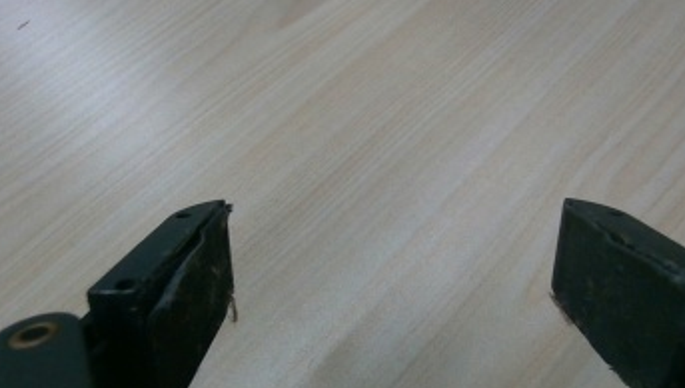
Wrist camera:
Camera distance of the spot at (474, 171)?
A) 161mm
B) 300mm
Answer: A
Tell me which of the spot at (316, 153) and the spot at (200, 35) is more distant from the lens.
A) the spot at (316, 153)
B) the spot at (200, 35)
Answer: B
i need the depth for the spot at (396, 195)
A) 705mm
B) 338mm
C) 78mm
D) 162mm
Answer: D
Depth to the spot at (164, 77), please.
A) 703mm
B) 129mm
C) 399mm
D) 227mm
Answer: D
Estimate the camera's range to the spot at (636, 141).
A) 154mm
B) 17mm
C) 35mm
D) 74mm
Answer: A
